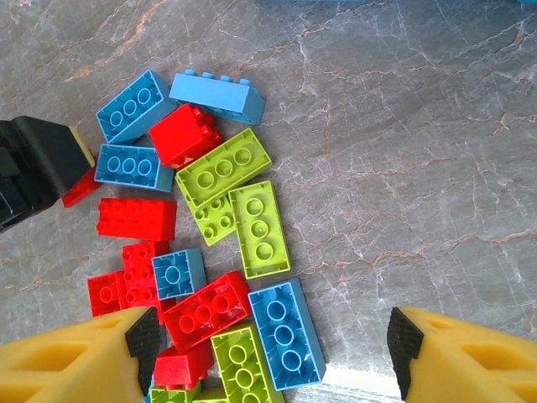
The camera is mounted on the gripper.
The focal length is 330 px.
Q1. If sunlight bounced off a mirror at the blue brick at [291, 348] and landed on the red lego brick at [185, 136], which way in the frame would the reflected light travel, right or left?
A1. left

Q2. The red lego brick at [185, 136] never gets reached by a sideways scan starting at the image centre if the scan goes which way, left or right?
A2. right

